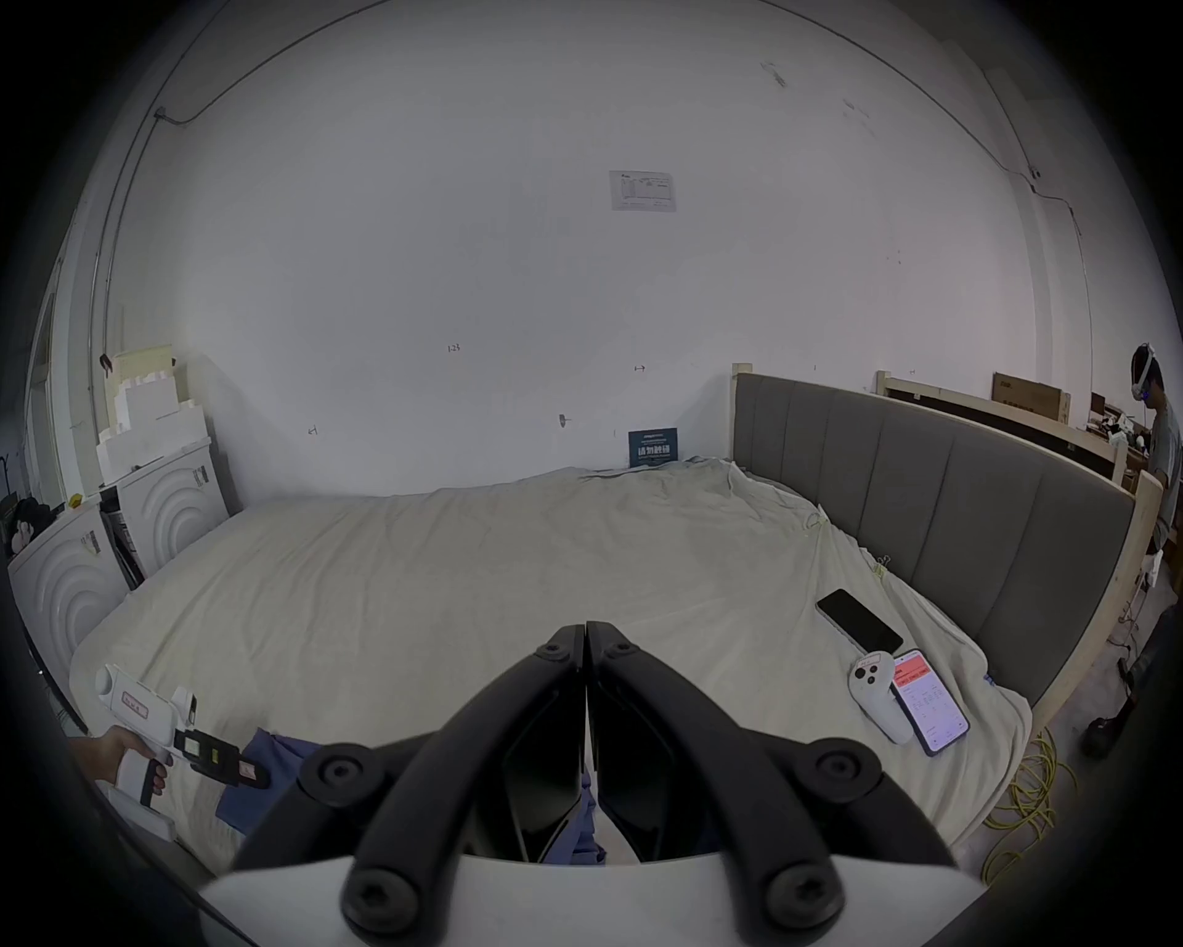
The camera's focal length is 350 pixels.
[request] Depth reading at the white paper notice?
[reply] About 93.2 cm from the camera.
